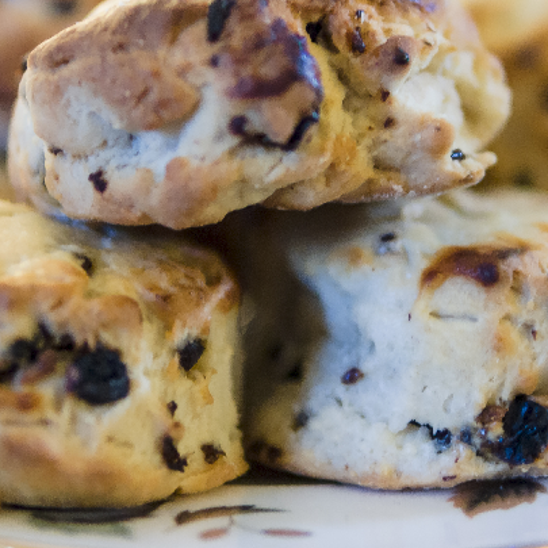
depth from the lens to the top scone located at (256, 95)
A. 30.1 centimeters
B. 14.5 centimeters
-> B. 14.5 centimeters
